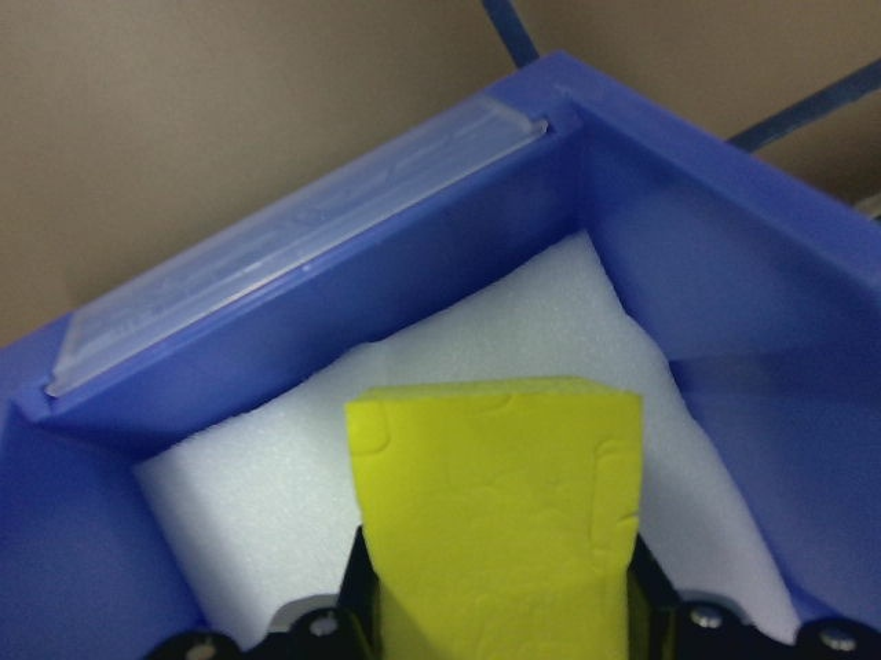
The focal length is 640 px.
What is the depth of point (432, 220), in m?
0.180
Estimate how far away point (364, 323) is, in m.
0.206
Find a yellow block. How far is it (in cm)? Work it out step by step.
Location: (496, 510)
Opposite edges: (362, 518), (638, 518)
Span in the image = 638 - 362 = 276 px
Actual span ≈ 5.5 cm
Distance from the camera = focal length * actual span / span in the image = 640 * 5.5 / 276 = 12.8 cm
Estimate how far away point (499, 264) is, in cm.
21.1
